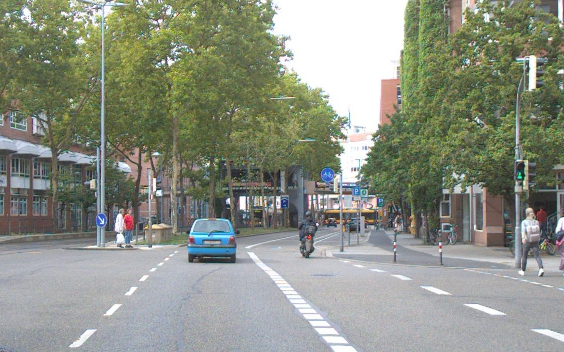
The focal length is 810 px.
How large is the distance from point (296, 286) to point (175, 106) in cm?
2782

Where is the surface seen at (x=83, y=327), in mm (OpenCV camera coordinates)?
(-2587, 1888, 10328)

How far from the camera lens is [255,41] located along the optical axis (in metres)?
46.0

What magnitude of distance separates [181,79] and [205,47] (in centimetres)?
213

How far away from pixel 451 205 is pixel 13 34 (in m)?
27.4

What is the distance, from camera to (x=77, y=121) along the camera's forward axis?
64753 millimetres

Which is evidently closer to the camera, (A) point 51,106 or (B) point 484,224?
(B) point 484,224

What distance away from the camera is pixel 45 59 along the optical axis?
4699 cm

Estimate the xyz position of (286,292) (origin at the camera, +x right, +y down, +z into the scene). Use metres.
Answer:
(0.08, 2.11, 15.31)

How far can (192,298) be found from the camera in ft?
46.5

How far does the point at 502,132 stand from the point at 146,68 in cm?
2183

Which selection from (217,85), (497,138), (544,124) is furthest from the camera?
(217,85)

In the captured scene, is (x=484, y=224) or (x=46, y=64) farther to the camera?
(x=46, y=64)

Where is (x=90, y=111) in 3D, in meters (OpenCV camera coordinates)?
(-15.57, -4.99, 65.07)

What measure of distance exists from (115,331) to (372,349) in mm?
3295

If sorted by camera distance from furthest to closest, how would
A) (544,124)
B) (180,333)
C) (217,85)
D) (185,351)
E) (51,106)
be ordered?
(51,106) → (217,85) → (544,124) → (180,333) → (185,351)

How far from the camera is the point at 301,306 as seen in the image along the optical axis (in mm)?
12910

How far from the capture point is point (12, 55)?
54316mm

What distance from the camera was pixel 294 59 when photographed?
56.0 meters

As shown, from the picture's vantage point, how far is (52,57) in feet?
161

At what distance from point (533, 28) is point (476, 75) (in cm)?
322

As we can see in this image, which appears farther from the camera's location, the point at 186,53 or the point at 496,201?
the point at 186,53

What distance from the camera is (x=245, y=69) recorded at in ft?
165
